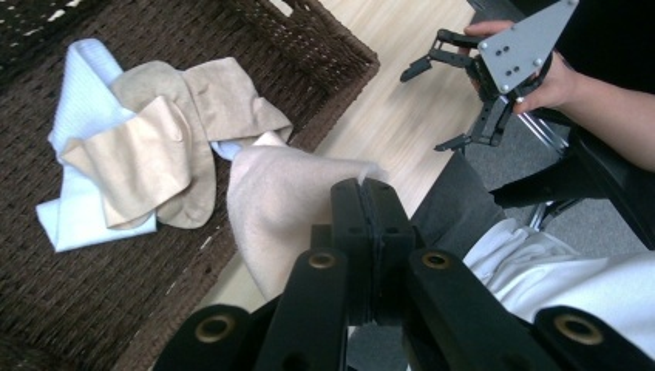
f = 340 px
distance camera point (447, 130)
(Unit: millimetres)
roughly 475 mm
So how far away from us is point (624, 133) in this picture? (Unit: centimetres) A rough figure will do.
roughly 42 cm
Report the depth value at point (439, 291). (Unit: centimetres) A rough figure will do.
roughly 6 cm
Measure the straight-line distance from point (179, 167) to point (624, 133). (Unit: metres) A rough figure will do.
roughly 0.53 m
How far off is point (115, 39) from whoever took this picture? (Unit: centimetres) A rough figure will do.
roughly 34 cm
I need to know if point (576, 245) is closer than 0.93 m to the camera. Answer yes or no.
no
